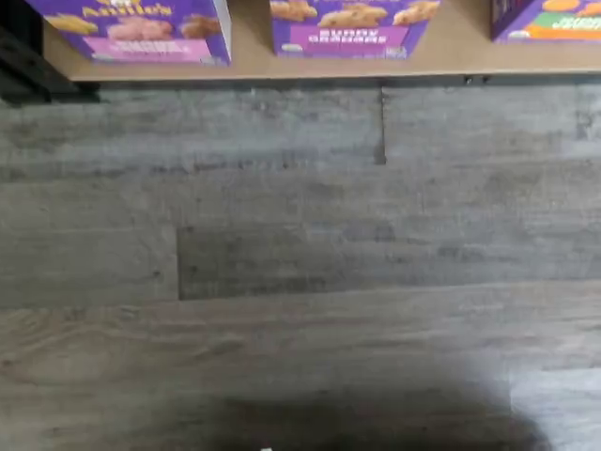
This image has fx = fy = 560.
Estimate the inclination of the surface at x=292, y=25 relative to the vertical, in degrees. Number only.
2
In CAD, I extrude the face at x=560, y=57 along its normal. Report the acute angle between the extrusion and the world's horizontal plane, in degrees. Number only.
69
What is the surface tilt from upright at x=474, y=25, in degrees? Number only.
89
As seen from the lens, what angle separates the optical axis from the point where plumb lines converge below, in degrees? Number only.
4
